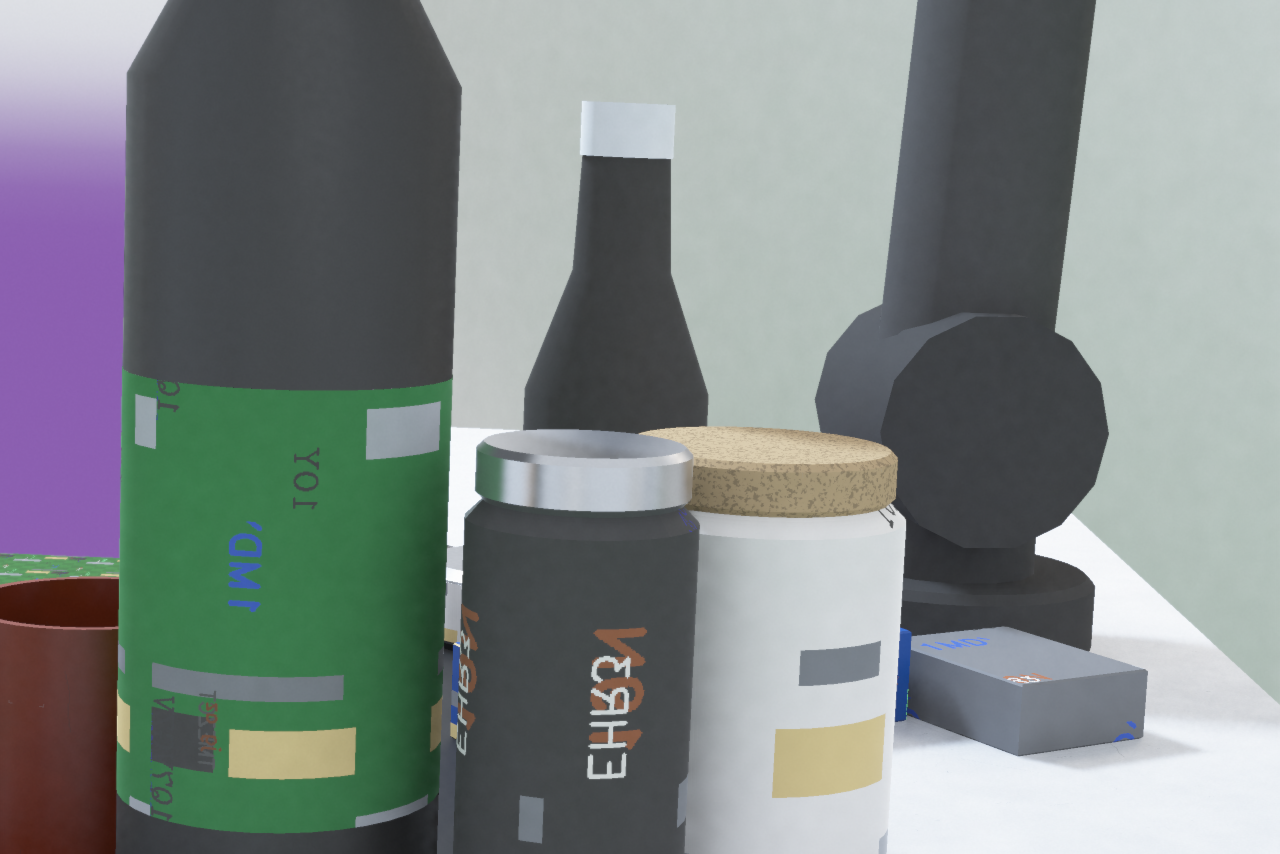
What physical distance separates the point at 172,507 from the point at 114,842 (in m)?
0.132

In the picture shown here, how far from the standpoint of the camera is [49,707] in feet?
2.191

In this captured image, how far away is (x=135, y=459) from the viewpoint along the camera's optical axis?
60.6 centimetres

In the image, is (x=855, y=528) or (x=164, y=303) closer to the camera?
(x=164, y=303)

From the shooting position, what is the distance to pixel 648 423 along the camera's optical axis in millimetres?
732

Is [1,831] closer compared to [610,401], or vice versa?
[1,831]

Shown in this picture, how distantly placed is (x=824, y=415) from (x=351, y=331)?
50.0 centimetres

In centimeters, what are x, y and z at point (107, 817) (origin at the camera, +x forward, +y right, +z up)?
(67.4, -15.4, -11.3)

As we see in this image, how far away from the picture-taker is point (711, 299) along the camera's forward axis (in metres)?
5.195

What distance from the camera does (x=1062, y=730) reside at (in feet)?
2.855

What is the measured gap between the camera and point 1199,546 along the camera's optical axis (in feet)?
13.731

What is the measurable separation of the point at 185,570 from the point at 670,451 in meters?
0.128

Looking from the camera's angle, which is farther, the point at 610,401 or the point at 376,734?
the point at 610,401

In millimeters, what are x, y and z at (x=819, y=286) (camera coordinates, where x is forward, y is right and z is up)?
(4922, 379, 297)

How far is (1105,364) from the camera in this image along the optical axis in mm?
4332

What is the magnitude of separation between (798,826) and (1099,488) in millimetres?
3801

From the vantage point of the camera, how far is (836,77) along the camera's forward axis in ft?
15.914

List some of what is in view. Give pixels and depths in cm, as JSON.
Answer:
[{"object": "box", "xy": [1023, 691], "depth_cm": 85.7}]
